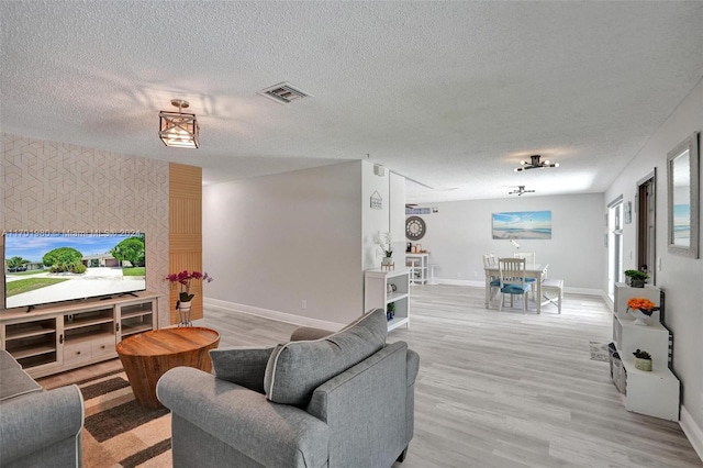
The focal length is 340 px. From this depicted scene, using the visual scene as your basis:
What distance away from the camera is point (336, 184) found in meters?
4.94

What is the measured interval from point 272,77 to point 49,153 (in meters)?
3.15

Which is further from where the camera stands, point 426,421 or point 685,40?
point 426,421

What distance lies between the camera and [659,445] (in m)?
2.25

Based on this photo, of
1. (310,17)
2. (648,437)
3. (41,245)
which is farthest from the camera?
(41,245)

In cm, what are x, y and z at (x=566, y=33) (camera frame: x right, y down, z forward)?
(110, -103, 175)

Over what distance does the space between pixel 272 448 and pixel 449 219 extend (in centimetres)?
939

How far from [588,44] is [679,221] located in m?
1.70

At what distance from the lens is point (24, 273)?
3324 millimetres

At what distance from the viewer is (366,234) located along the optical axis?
15.7 feet

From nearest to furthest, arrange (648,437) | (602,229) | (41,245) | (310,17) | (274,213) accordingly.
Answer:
(310,17) → (648,437) → (41,245) → (274,213) → (602,229)

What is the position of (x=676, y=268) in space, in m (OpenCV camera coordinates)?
(2.58, 0.27, 2.70)

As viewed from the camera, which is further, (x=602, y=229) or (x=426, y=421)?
(x=602, y=229)

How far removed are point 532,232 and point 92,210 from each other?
9093 millimetres

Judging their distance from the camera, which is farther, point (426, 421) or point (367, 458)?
point (426, 421)

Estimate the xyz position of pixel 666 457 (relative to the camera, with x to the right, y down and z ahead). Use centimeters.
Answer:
(198, 140, 213)

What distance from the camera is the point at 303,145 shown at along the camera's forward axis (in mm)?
3941

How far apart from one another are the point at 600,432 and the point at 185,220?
17.0ft

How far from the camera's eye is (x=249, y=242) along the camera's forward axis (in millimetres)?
6020

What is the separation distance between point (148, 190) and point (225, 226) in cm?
195

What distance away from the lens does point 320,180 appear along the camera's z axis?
16.8ft

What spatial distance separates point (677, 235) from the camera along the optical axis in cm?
265

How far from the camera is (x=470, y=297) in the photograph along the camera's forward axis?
7660mm
